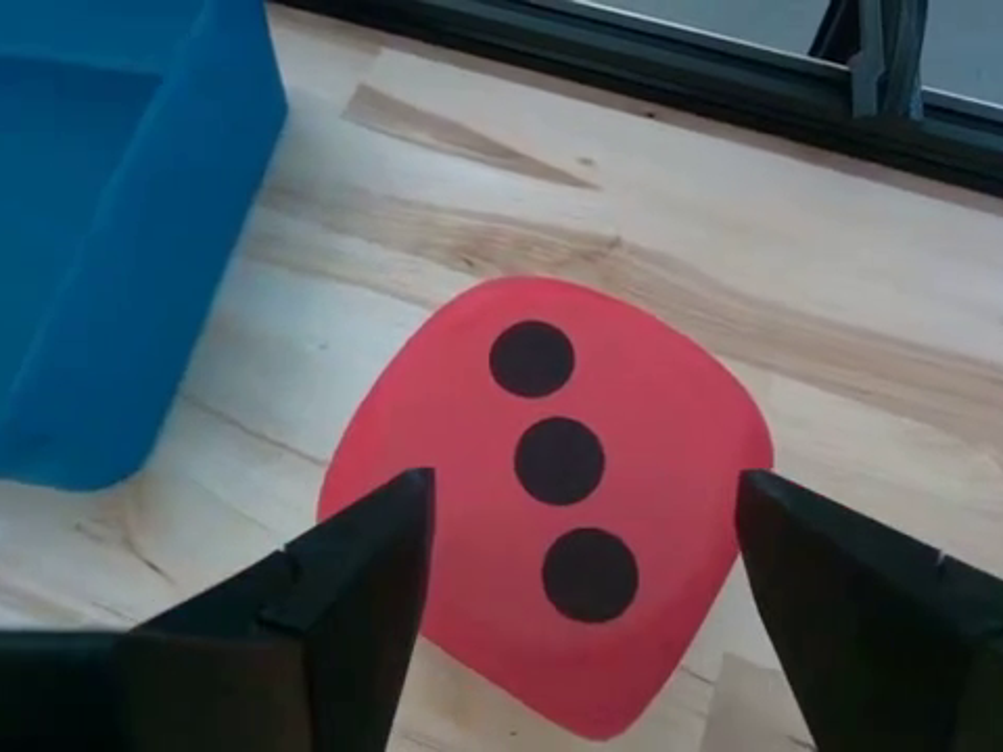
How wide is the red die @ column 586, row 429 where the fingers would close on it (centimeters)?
7.5 cm
